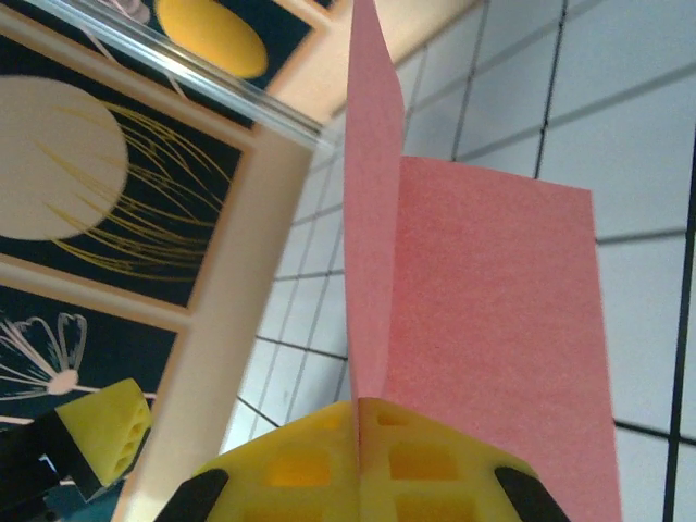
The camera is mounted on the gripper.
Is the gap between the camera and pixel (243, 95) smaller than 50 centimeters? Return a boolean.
False
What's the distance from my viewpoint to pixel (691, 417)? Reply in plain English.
Along the camera's viewing axis, pixel (691, 417) is 19 centimeters out.
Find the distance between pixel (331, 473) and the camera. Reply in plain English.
From the viewpoint of this photo, pixel (331, 473) is 6 centimeters away.
